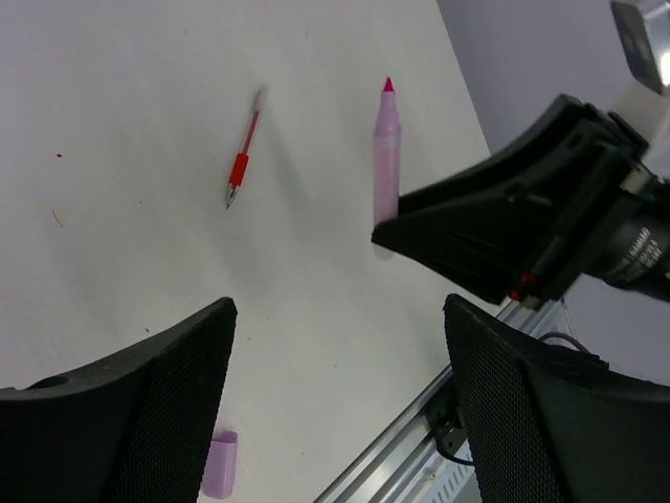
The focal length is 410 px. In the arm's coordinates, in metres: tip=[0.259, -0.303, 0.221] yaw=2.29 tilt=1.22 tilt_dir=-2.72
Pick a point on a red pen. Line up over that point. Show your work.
Red pen: pixel (241, 162)
Where the gripper would land: (166, 328)
Offset right in the image ~ 0.047 m
Offset up in the image ~ 0.145 m
Image right, in the arm's axes = (cos(yaw), sin(yaw)) = (cos(2.29), sin(2.29)) = (-0.659, 0.752)
Image up, in the arm's axes = (-sin(yaw), cos(yaw)) = (-0.752, -0.659)
Move = offset right * image right + offset up * image up = 0.047 * (-0.659, 0.752) + 0.145 * (-0.752, -0.659) = (-0.140, -0.060) m
Target = tip + move = (0.259, -0.303) + (-0.140, -0.060) = (0.119, -0.363) m
Length of the move = sqrt((-0.140)**2 + (-0.060)**2) = 0.152 m
Lined up already (within 0.02 m)? 0.152 >= 0.02, so no
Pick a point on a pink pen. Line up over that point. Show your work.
Pink pen: pixel (387, 128)
Where the gripper would land: (166, 328)
Offset right in the image ~ 0.039 m
Offset up in the image ~ 0.089 m
Image right, in the arm's axes = (cos(yaw), sin(yaw)) = (cos(2.29), sin(2.29)) = (-0.659, 0.752)
Image up, in the arm's axes = (-sin(yaw), cos(yaw)) = (-0.752, -0.659)
Move = offset right * image right + offset up * image up = 0.039 * (-0.659, 0.752) + 0.089 * (-0.752, -0.659) = (-0.093, -0.029) m
Target = tip + move = (0.259, -0.303) + (-0.093, -0.029) = (0.166, -0.332) m
Length of the move = sqrt((-0.093)**2 + (-0.029)**2) = 0.097 m
Lined up already (within 0.02 m)? 0.097 >= 0.02, so no
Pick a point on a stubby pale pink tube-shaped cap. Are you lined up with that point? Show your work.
Stubby pale pink tube-shaped cap: pixel (222, 458)
Where the gripper would land: (166, 328)
Offset right in the image ~ 0.044 m
Offset up in the image ~ -0.096 m
Image right, in the arm's axes = (cos(yaw), sin(yaw)) = (cos(2.29), sin(2.29)) = (-0.659, 0.752)
Image up, in the arm's axes = (-sin(yaw), cos(yaw)) = (-0.752, -0.659)
Move = offset right * image right + offset up * image up = 0.044 * (-0.659, 0.752) + (-0.096) * (-0.752, -0.659) = (0.043, 0.096) m
Target = tip + move = (0.259, -0.303) + (0.043, 0.096) = (0.302, -0.207) m
Length of the move = sqrt(0.043**2 + 0.096**2) = 0.105 m
Lined up (within 0.02 m)? 0.105 >= 0.02, so no
